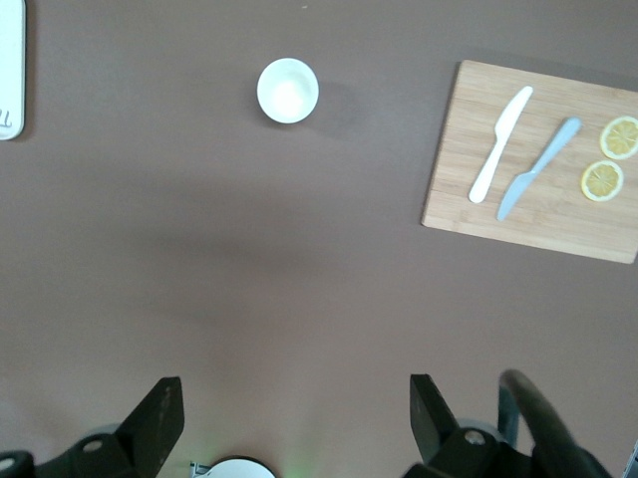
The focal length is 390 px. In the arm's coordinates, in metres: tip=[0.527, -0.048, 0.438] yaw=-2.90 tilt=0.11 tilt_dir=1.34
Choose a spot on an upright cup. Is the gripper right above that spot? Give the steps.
Upright cup: at (287, 92)
Where the gripper would land: (325, 218)
Gap right in the image ≈ -0.049 m
Gap up in the image ≈ 0.180 m
Image right, in the arm's axes = (cos(yaw), sin(yaw)) = (cos(-2.90), sin(-2.90)) = (-0.971, -0.239)
Image up, in the arm's axes = (-sin(yaw), cos(yaw)) = (0.239, -0.971)
Move = gap right * image right + gap up * image up = -0.049 * (-0.971, -0.239) + 0.180 * (0.239, -0.971) = (0.091, -0.163) m
Target = tip + move = (0.527, -0.048) + (0.091, -0.163) = (0.618, -0.211) m
Distance to move = sqrt(0.091^2 + (-0.163)^2) = 0.187 m
Lined up (within 0.02 m)? 0.187 >= 0.02, so no
